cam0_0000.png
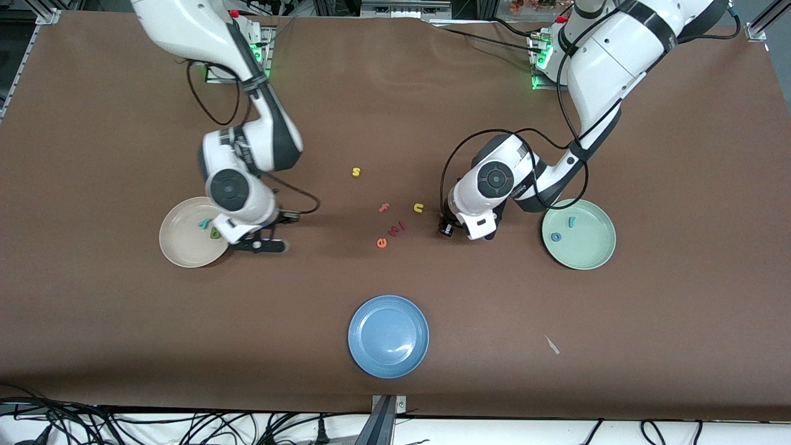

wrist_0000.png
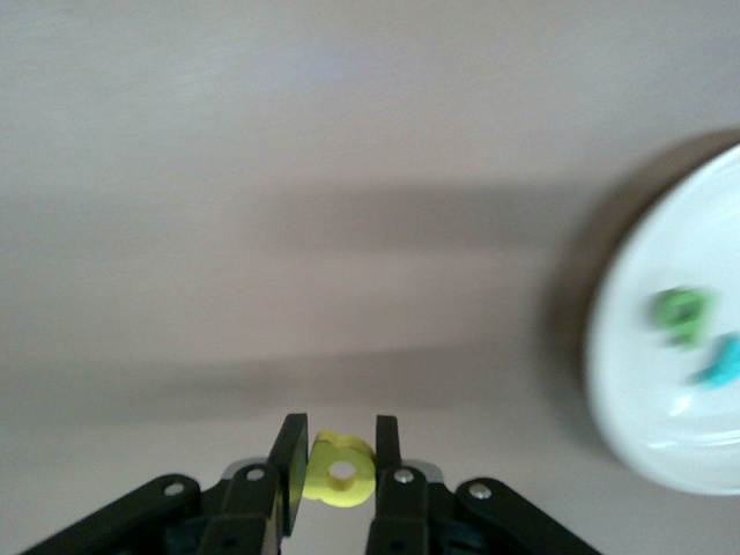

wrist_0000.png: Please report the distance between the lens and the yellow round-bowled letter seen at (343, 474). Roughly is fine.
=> 16 cm.
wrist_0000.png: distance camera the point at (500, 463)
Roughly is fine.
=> 26 cm.
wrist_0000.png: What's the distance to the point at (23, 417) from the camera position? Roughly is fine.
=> 23 cm.
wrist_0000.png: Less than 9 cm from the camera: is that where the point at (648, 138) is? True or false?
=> False.
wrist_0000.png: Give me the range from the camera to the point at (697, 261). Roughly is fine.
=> 22 cm.
